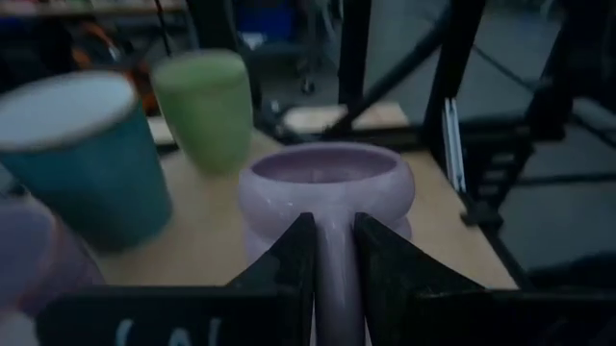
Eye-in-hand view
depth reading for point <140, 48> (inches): 81
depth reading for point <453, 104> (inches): 21
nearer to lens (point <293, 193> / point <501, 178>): point <293, 193>
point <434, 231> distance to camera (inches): 18
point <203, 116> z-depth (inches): 11
